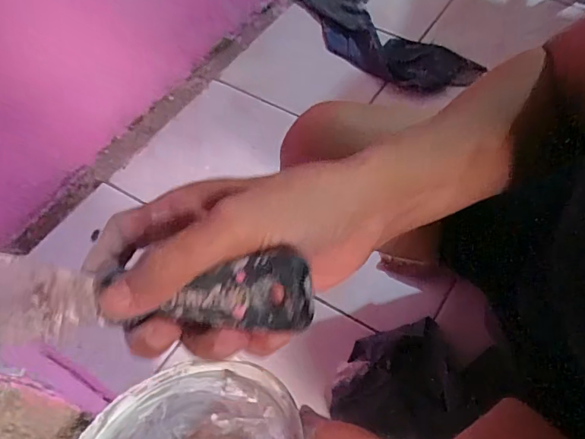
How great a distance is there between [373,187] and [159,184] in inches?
27.98

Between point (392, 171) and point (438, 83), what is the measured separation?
32.57 inches

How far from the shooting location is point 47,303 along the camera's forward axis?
23.7 centimetres

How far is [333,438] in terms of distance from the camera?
10.74 inches

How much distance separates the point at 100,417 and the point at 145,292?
0.608ft

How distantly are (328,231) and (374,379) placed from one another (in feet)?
1.51

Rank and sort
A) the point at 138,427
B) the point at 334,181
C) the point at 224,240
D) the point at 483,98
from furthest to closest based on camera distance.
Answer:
the point at 138,427 → the point at 483,98 → the point at 334,181 → the point at 224,240

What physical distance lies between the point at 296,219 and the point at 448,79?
89.0cm

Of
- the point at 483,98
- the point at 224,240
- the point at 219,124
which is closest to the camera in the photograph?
the point at 224,240

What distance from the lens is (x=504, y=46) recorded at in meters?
1.17

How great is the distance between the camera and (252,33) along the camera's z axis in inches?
44.31

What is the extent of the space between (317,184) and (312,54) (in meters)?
0.90

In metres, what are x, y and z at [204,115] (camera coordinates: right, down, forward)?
(-0.156, -0.187, 0.953)

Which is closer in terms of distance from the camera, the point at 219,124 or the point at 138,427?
the point at 138,427

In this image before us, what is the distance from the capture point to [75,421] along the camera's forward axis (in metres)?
0.35

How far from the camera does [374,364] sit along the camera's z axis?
2.015ft

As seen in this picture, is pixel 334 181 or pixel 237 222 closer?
pixel 237 222

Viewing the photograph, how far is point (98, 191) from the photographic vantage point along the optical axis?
0.88m

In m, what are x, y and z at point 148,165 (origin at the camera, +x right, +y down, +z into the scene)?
(-0.242, -0.088, 0.890)

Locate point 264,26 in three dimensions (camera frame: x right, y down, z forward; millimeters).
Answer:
(-54, -417, 1135)

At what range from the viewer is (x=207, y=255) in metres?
0.19

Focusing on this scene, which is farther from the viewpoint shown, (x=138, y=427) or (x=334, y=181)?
(x=138, y=427)

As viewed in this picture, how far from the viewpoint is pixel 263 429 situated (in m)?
0.30
